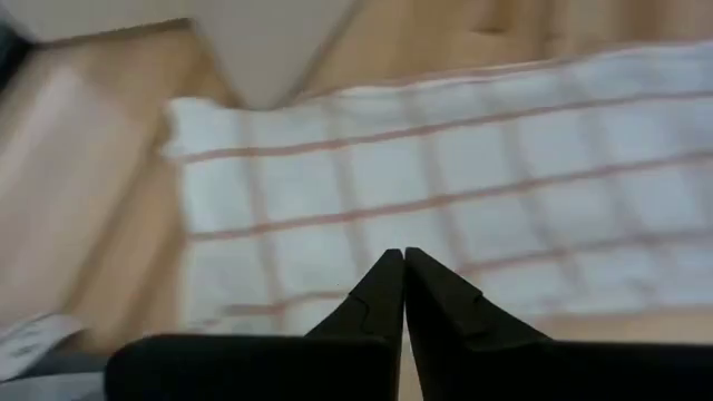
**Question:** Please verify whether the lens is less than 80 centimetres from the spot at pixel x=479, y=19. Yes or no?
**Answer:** yes

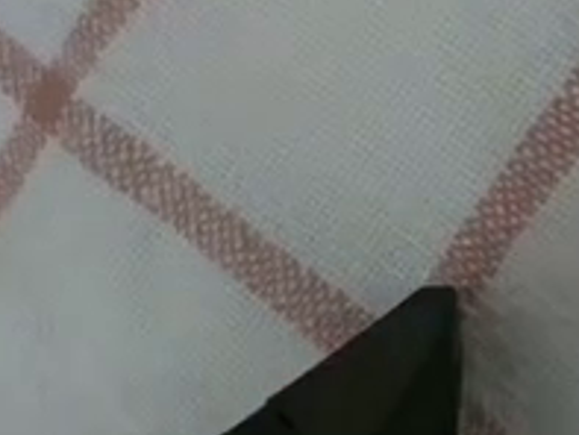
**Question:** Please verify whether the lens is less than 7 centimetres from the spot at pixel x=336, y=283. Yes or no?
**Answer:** no

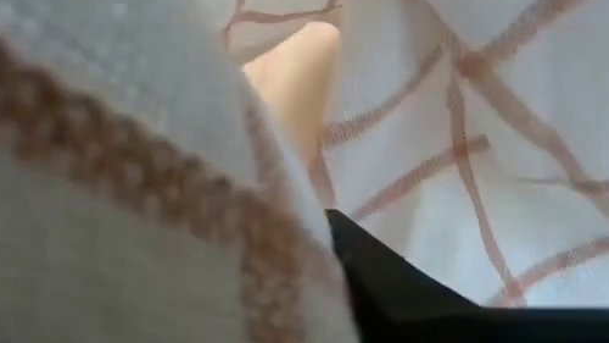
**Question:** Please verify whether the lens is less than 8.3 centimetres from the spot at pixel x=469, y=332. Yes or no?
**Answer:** yes

